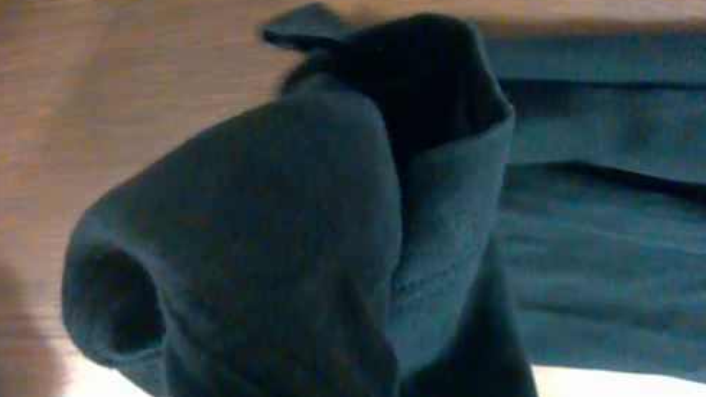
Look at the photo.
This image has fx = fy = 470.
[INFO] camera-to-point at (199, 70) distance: 19 cm
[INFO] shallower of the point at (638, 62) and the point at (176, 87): The point at (638, 62)
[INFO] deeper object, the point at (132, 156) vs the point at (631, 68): The point at (132, 156)
